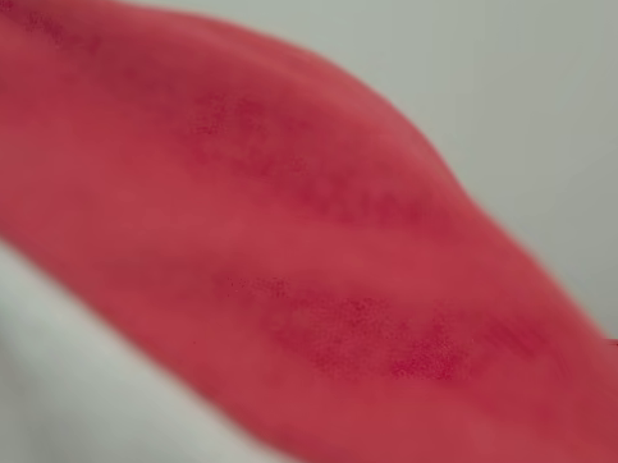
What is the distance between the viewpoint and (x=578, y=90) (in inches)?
27.49

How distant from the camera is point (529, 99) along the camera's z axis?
0.697m

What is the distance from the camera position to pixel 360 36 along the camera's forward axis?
0.663 meters

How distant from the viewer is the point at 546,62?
2.254 ft

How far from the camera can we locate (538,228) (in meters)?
0.738

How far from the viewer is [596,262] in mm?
758

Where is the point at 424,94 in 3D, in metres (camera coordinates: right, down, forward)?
(0.120, -0.144, 0.685)

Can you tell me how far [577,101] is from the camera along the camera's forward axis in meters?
0.701

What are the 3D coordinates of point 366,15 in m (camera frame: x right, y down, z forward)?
(0.056, -0.214, 0.659)

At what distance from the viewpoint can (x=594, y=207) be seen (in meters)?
0.738

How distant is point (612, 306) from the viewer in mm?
776
